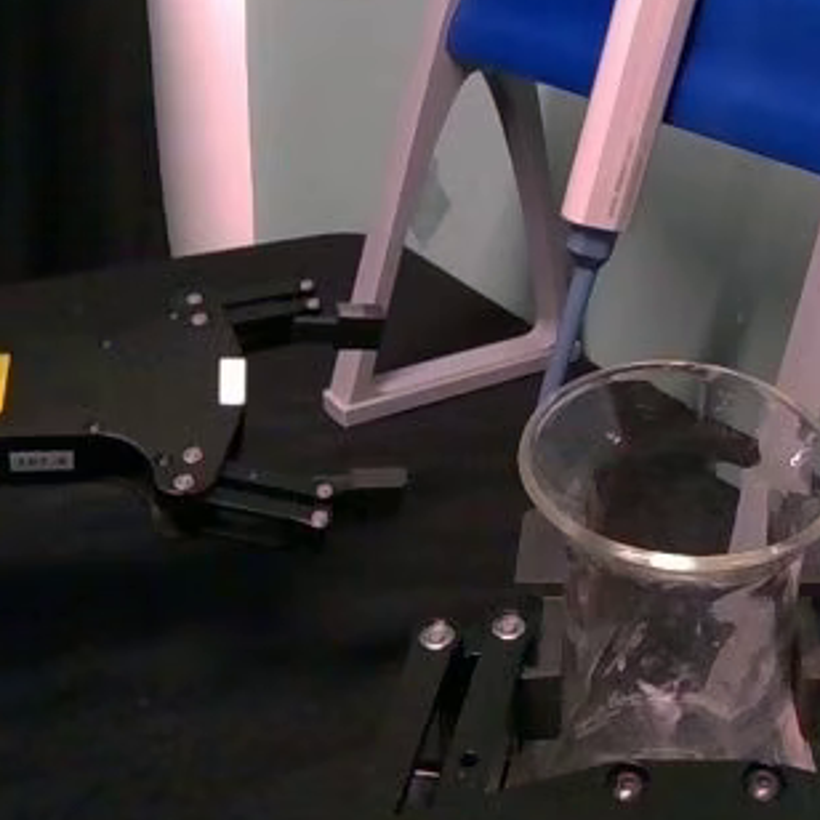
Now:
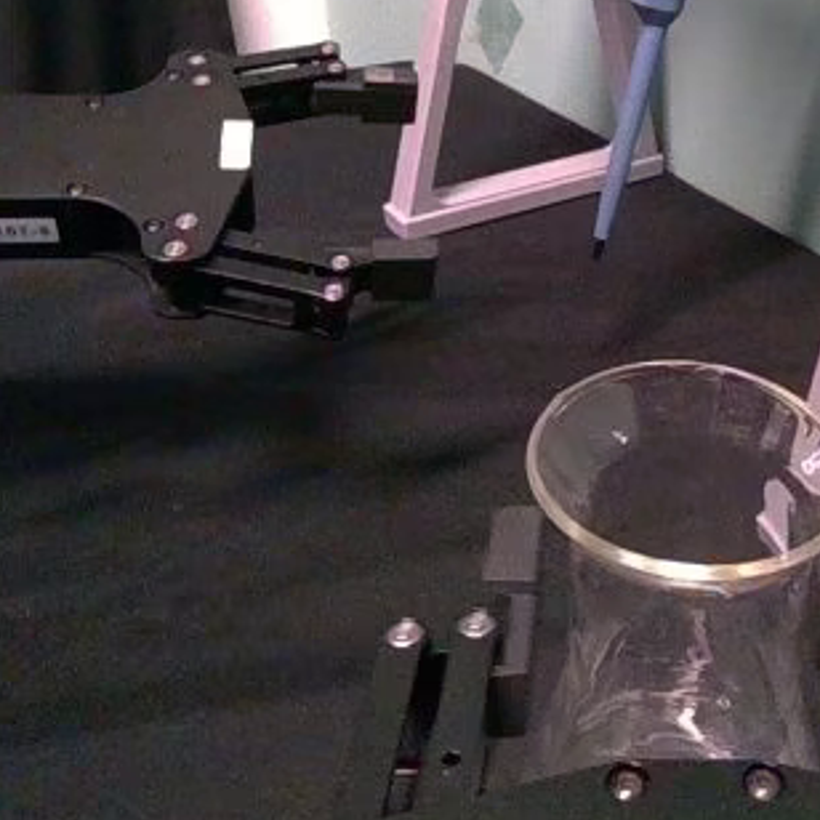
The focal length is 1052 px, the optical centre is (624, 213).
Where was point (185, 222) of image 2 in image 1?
[191, 456]
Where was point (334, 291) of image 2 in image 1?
[319, 518]
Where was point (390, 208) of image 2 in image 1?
[329, 395]
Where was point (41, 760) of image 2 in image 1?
out of view
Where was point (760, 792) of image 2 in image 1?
on the gripper
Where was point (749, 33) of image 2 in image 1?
[662, 242]
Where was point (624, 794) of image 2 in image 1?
on the gripper
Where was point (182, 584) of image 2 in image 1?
[153, 778]
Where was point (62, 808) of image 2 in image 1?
out of view
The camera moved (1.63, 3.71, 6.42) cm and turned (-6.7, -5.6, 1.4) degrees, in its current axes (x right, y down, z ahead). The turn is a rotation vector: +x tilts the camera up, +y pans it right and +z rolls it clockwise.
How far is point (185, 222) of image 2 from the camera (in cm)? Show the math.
Match in image 1: (191, 456)
Lens distortion: small
Corrected for the turn = (191, 456) rotated by (6.7, 5.6, -1.4) degrees = (318, 332)
Parallax in x = 318 - 185 = 133 px
Pixels from centre = 318 - 624 = -306 px
Depth = (focal length * move right - pixels from centre * move ahead) / parallax = (1052 * 1.63 - (-306) * 6.42) / 133 = (1714.76 - (-1964.52)) / 133 = 3679.28 / 133 = 27.7 cm
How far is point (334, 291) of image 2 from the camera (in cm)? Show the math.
Match in image 1: (319, 518)
Lens distortion: small
Corrected for the turn = (319, 518) rotated by (6.7, 5.6, -1.4) degrees = (440, 389)
Parallax in x = 440 - 334 = 106 px
Pixels from centre = 440 - 624 = -184 px
Depth = (focal length * move right - pixels from centre * move ahead) / parallax = (1052 * 1.63 - (-184) * 6.42) / 106 = (1714.76 - (-1181.28)) / 106 = 2896.04 / 106 = 27.3 cm
